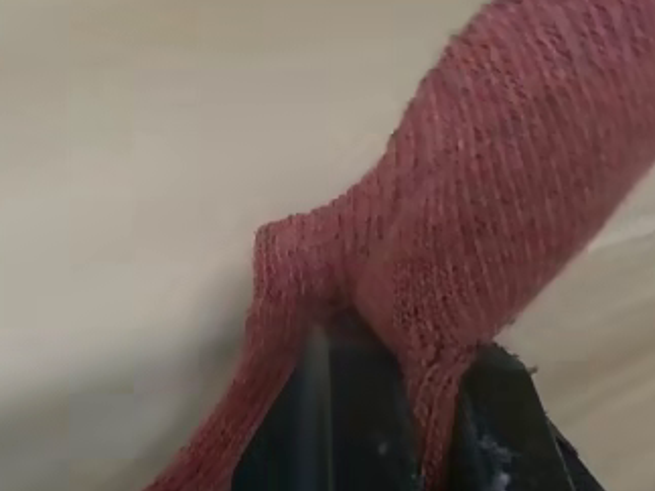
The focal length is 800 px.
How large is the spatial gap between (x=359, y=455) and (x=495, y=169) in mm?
27

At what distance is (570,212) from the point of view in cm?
7.1

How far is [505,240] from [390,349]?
14mm

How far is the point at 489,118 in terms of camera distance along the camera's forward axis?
0.070m

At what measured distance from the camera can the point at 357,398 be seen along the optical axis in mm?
68

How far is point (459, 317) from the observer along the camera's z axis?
0.237ft

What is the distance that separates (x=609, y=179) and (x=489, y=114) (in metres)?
0.012

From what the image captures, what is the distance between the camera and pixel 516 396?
0.227ft

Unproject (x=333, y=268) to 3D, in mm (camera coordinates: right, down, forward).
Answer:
(1, 3, 92)

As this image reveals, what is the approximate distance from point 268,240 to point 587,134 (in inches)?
2.10

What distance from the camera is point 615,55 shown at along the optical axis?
2.69 inches

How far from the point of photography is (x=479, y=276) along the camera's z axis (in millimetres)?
72

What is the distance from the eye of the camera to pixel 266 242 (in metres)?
0.113

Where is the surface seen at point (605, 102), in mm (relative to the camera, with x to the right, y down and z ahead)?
(24, -12, 69)

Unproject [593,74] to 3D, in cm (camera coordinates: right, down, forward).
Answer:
(2.2, -1.4, 6.8)

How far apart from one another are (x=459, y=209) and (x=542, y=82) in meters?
0.013

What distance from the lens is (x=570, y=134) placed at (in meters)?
0.069
